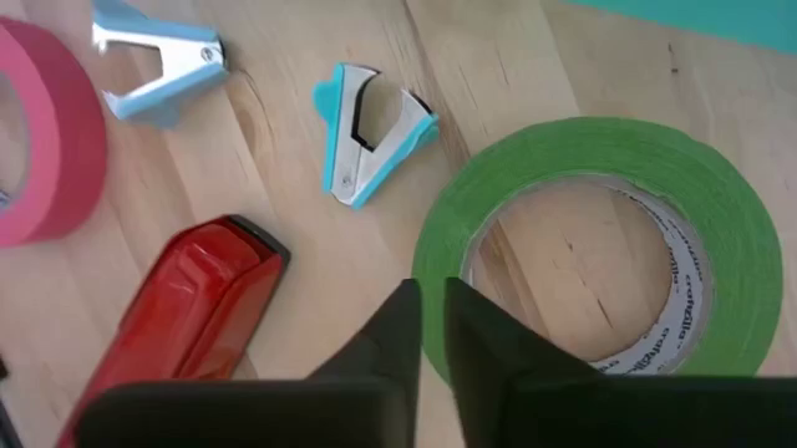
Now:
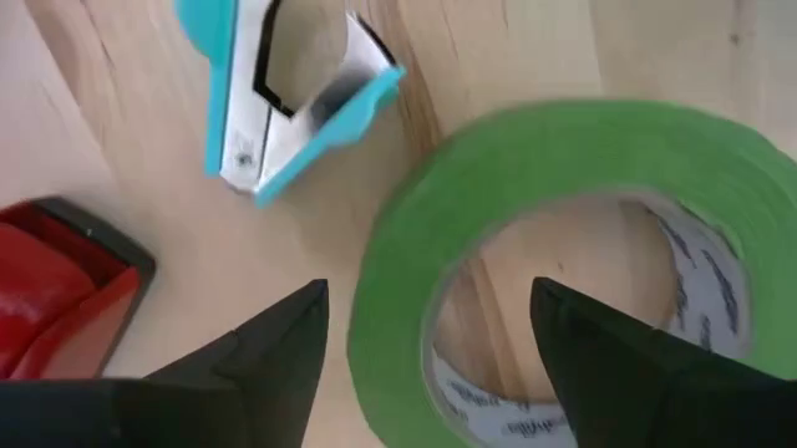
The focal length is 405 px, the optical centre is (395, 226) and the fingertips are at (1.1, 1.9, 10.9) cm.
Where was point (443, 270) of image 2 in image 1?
[471, 238]
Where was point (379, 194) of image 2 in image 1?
[430, 198]
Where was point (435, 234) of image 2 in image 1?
[463, 214]
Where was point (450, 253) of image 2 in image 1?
[474, 226]
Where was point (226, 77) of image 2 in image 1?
[335, 132]
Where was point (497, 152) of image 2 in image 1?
[498, 160]
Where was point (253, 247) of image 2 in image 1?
[350, 238]
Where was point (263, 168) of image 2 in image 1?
[357, 185]
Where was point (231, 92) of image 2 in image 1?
[338, 140]
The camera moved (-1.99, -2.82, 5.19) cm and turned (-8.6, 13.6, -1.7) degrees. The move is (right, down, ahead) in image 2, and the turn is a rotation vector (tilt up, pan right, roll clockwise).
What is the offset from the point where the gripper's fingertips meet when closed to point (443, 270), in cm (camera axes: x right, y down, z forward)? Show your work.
In image 1: (471, 238)
Lens distortion: small
With the camera's turn undone = (471, 238) rotated by (8.6, -13.6, 1.7) degrees = (375, 178)
Parallax in y = 178 - 270 = -92 px
Pixels from centre = 178 - 226 = -48 px
Depth = (focal length · move down - pixels from centre · move ahead) / parallax = (405 · (-2.82) - (-48) · 5.19) / (-92) = (-1142.1 - (-249.12)) / (-92) = -892.98 / (-92) = 9.7 cm
Right of the camera = (x - centre x) · depth / focal length = (443 - 395) · 9.7 / 405 = 1.1 cm
Down from the camera = (y - centre y) · depth / focal length = (270 - 226) · 9.7 / 405 = 1.1 cm
Offset = (right, down, depth) - fingertips = (1.1, 1.1, 9.7) - (1.1, 1.9, 10.9) = (0.0, -0.8, -1.2) cm
If I closed now, would that point be between the fingertips? maybe
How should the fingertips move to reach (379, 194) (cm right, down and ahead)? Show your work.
In image 1: (430, 198)
Lens distortion: small
With the camera's turn undone = (430, 198) rotated by (8.6, -13.6, 1.7) degrees = (335, 135)
Parallax in y = 135 - 194 = -59 px
Pixels from centre = 135 - 226 = -91 px
Depth = (focal length · move down - pixels from centre · move ahead) / parallax = (405 · (-2.82) - (-91) · 5.19) / (-59) = (-1142.1 - (-472.29)) / (-59) = -669.81 / (-59) = 11.4 cm
Right of the camera = (x - centre x) · depth / focal length = (379 - 395) · 11.4 / 405 = -0.5 cm
Down from the camera = (y - centre y) · depth / focal length = (194 - 226) · 11.4 / 405 = -0.9 cm
Offset = (right, down, depth) - fingertips = (-0.5, -0.9, 11.4) - (1.1, 1.9, 10.9) = (-1.6, -2.8, 0.5) cm
If I closed now, would that point be between the fingertips? no
